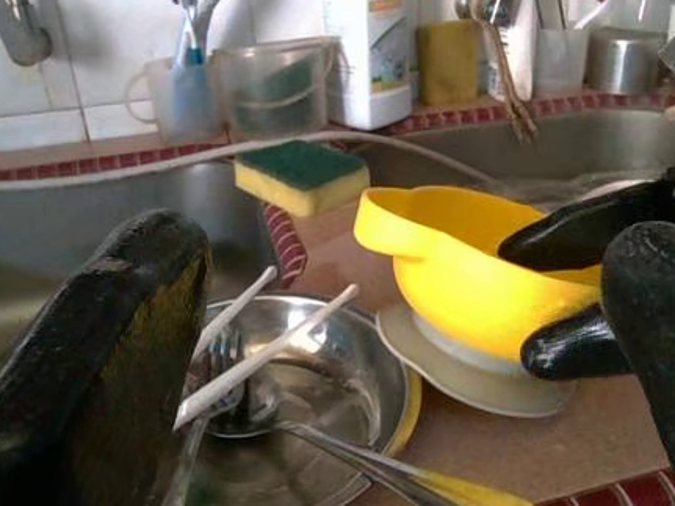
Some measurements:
Q1. Work out which of the fork near (x=220, y=365) and the surface at (x=481, y=21) is closer to the camera.
A1. The fork near (x=220, y=365)

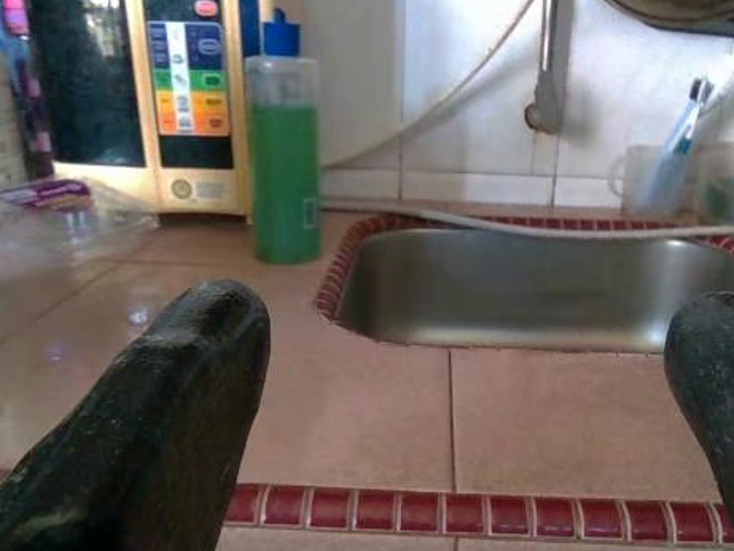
Q2. Work out which of the surface at (x=113, y=34) and the tiled wall near (x=451, y=70) is closer to the camera.
A2. The surface at (x=113, y=34)

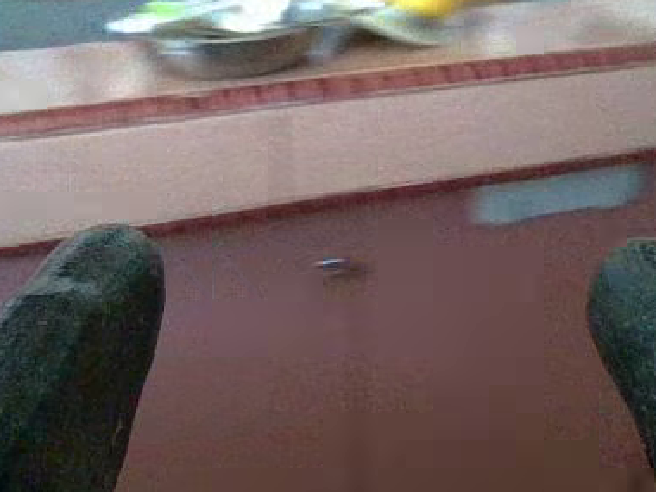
Q3. Work out which of the cabinet doors near (x=339, y=373) and the surface at (x=264, y=263) is closer to the camera.
A3. The surface at (x=264, y=263)

